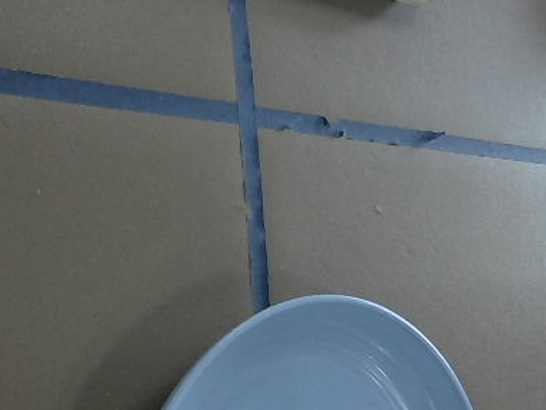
- proximity winner the spot at (40, 335) vs the spot at (292, 84): The spot at (40, 335).
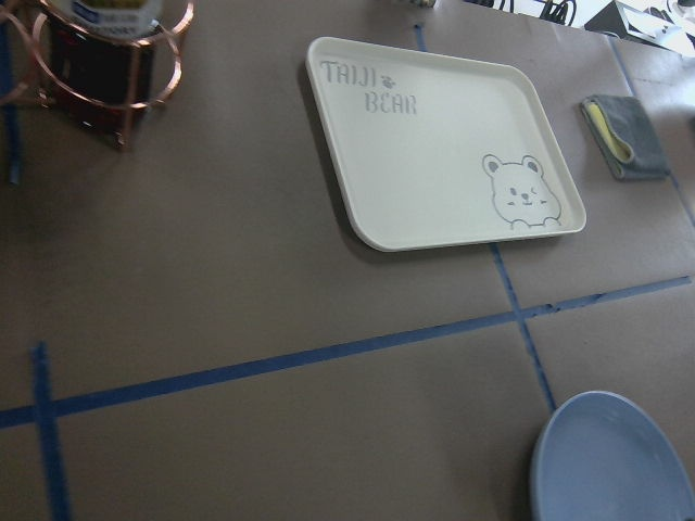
- proximity winner the spot at (307, 338) vs the spot at (93, 364): The spot at (93, 364).
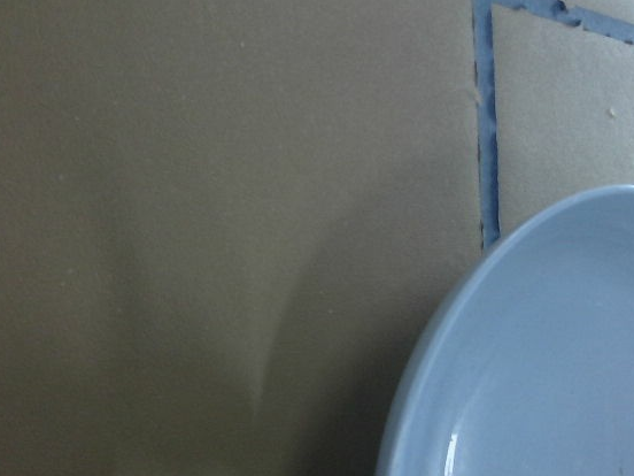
- proximity winner the spot at (533, 301) vs the spot at (114, 29): The spot at (114, 29).
